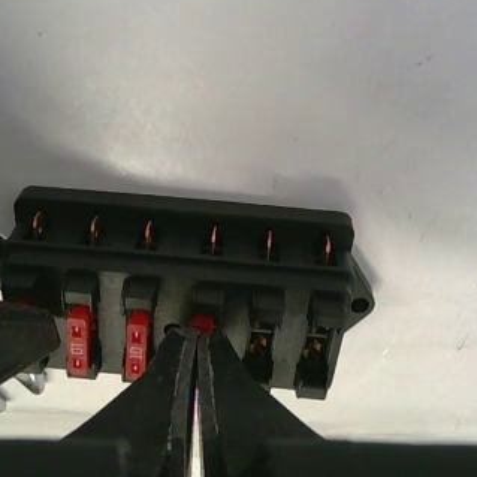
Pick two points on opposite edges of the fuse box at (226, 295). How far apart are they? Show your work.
Physical size ≈ 10.2 cm
Edge pixels: (2, 275), (373, 309)
Size in the image = √((373 − 2)² + (309 − 275)²) = 373 px
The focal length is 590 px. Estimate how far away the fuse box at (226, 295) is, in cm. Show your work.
Depth = focal length × physical size ÷ size in the image = 590 × 10.2 ÷ 373 = 16.1 cm
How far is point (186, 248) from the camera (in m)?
0.155
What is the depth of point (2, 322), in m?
0.135
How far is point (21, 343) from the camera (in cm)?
14.3
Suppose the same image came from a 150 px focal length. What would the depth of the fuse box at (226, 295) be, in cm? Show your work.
Depth = focal length × physical size ÷ size in the image = 150 × 10.2 ÷ 373 = 4.1 cm
